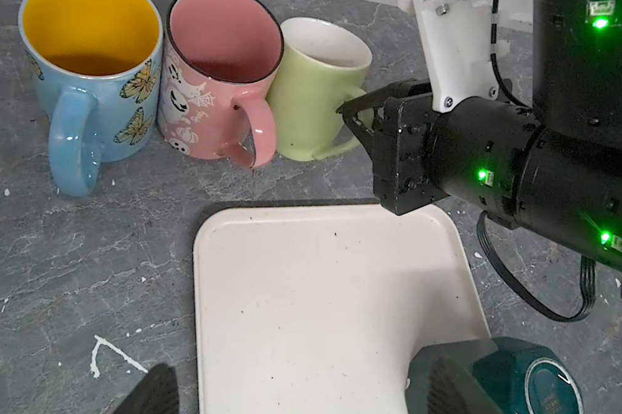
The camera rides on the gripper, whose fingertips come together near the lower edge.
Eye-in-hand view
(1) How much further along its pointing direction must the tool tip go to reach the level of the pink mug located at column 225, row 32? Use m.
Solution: About 0.291 m.
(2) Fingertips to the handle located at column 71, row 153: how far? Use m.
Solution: About 0.220 m.
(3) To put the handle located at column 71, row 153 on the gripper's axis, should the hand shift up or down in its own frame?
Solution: Down.
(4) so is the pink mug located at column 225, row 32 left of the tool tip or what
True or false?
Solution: True.
